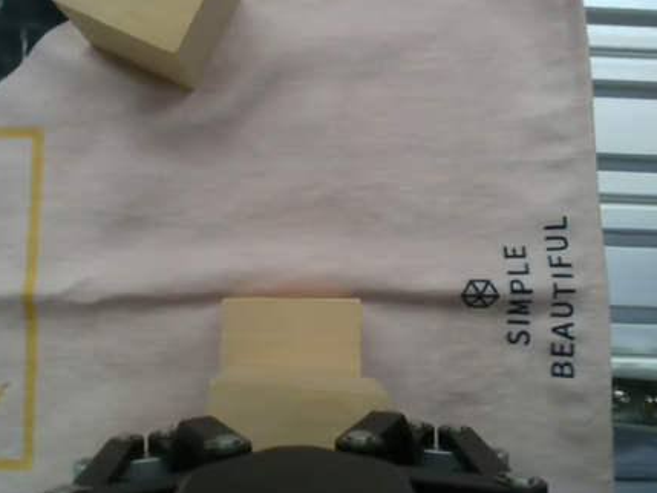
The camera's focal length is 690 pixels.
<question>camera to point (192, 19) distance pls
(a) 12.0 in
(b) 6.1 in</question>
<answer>a</answer>
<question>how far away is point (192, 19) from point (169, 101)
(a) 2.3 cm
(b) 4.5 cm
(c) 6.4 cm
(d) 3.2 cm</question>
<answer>c</answer>
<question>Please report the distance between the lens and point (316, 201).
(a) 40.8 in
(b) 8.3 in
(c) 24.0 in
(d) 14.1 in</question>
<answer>d</answer>
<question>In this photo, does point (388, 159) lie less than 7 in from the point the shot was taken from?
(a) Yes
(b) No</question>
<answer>b</answer>
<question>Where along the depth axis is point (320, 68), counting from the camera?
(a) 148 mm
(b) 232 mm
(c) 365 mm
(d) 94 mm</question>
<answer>c</answer>
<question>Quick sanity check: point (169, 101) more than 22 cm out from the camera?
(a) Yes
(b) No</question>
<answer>a</answer>
